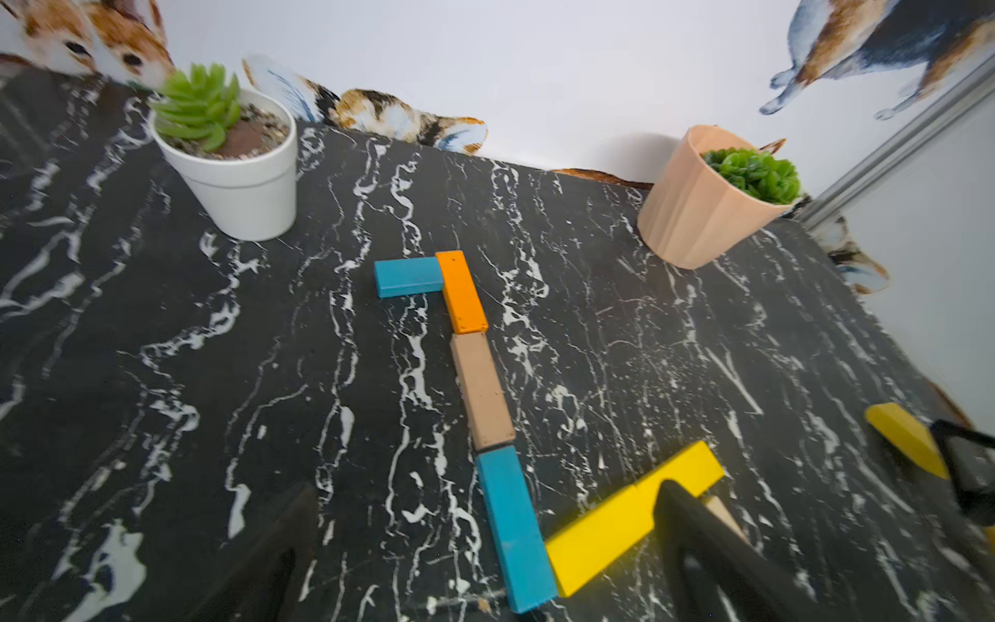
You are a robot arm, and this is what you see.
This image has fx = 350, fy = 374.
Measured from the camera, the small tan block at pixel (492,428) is 268 millimetres away.
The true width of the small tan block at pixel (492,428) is 32 millimetres.
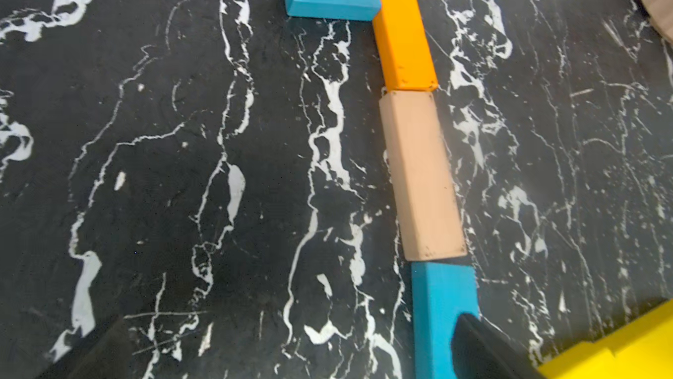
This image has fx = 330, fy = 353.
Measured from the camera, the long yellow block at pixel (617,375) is 178 millimetres away.
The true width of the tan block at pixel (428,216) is 33 millimetres.
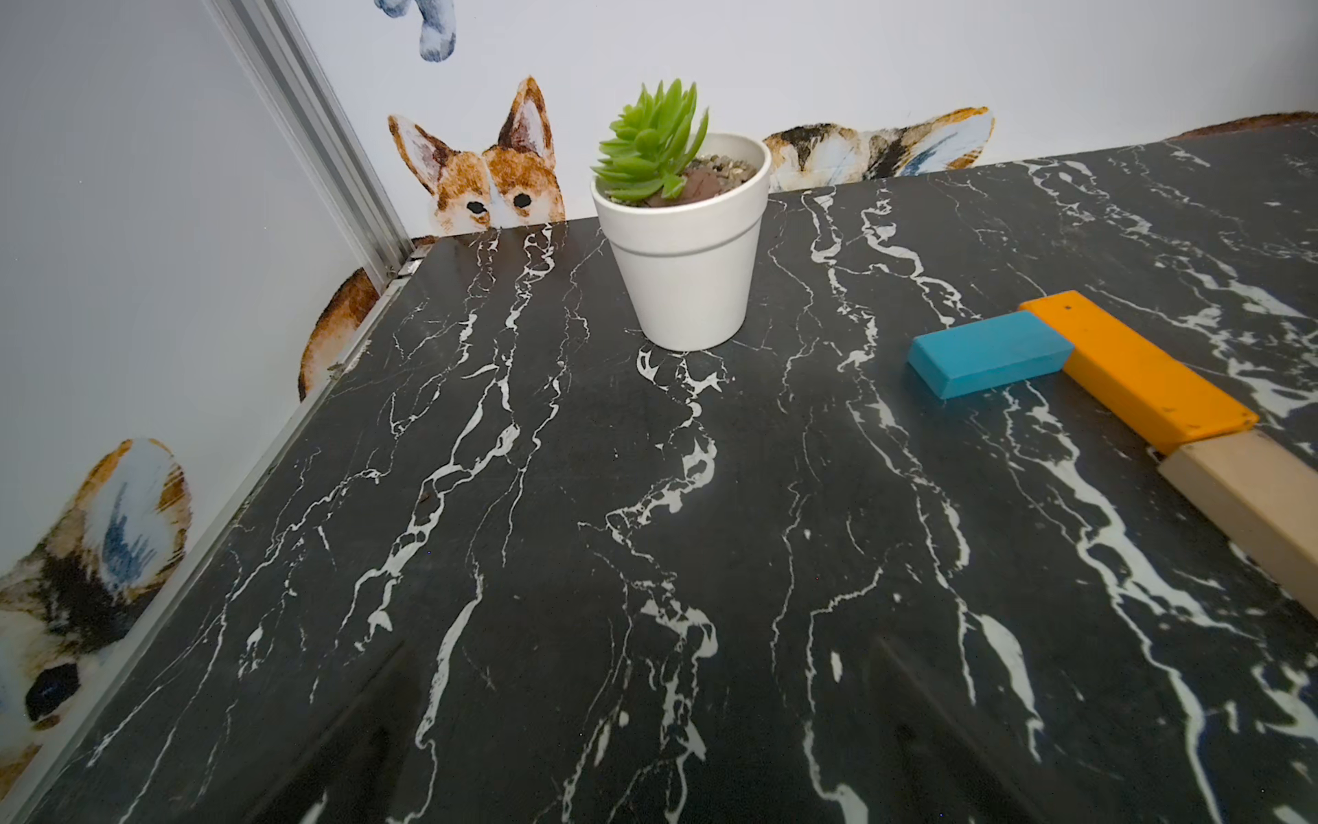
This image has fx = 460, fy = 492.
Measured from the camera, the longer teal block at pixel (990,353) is 216 millimetres away.
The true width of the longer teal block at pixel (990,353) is 33 millimetres.
